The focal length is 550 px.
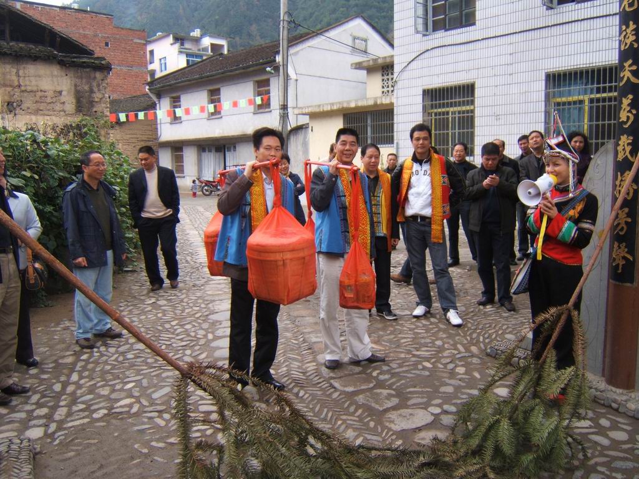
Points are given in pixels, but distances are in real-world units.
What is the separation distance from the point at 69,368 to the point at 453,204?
13.4 ft

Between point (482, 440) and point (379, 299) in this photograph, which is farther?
point (379, 299)

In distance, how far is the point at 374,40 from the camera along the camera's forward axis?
26.3 m

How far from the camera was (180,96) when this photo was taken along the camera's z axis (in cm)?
2947

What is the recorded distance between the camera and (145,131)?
30.6 metres

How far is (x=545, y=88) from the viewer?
10.4 metres

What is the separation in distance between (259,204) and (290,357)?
1.66m

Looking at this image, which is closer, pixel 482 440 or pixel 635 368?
pixel 482 440

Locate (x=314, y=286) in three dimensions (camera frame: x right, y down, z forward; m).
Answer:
(-0.03, 0.32, 3.74)

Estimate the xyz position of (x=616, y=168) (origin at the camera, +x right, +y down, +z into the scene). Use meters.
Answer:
(2.06, -0.50, 3.83)

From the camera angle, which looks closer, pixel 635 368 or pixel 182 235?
pixel 635 368

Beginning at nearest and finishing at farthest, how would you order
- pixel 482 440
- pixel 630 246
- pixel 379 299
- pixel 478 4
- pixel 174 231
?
pixel 482 440 → pixel 630 246 → pixel 379 299 → pixel 174 231 → pixel 478 4

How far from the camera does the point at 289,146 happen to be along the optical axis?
2111cm

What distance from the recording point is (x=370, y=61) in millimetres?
17812

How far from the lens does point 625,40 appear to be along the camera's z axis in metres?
3.74

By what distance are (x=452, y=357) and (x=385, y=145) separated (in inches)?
476

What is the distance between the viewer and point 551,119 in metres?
10.5

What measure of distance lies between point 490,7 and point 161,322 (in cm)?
935

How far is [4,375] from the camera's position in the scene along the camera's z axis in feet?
13.6

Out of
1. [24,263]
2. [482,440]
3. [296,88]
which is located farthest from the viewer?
[296,88]

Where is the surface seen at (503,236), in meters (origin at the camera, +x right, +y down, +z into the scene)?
(2.04, -0.03, 6.12)

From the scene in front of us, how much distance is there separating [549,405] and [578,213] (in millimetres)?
1319

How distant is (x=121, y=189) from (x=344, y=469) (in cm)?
748
